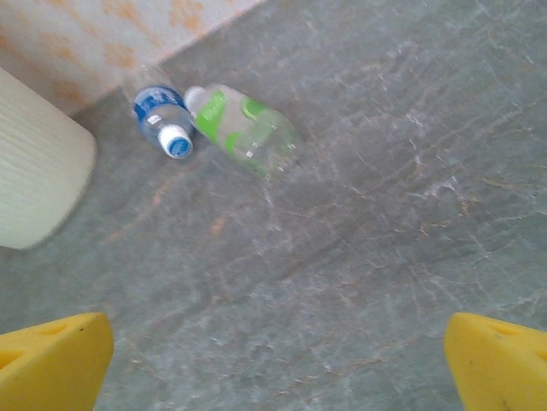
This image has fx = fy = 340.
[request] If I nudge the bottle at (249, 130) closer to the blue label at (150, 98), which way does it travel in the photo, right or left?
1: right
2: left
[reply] 2
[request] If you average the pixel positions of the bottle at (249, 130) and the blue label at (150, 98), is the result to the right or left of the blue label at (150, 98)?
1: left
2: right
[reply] 2
